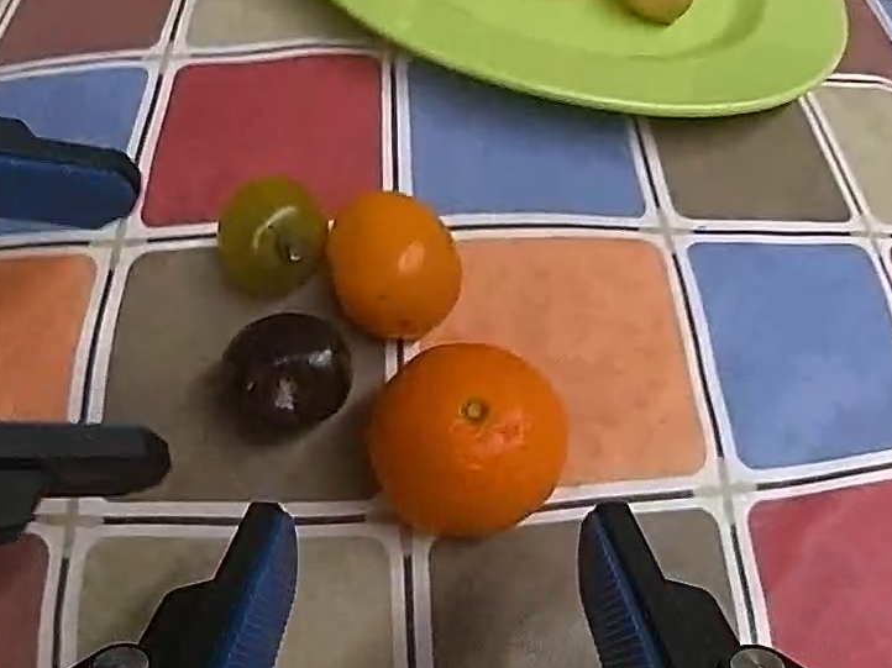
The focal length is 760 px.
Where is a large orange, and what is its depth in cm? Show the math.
Position in the image: (467, 436)
Edges: (366, 440), (568, 440)
Span in the image = 568 - 366 = 202 px
Physical span ~ 4.0 cm
Depth = focal length * physical span / span in the image = 760 * 4.0 / 202 = 15.0 cm
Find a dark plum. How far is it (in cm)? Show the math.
Position in the image: (288, 374)
Edges: (217, 398), (350, 354)
Span in the image = sqrt((350 - 217)**2 + (398 - 354)**2) = 140 px
Physical span ~ 3.0 cm
Depth = focal length * physical span / span in the image = 760 * 3.0 / 140 = 16.3 cm
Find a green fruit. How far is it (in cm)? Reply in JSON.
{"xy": [273, 235], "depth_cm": 17.0}
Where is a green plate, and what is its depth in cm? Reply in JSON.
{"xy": [749, 59], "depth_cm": 23.4}
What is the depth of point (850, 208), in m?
0.222
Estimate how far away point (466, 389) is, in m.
0.142
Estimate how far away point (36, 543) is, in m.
0.148
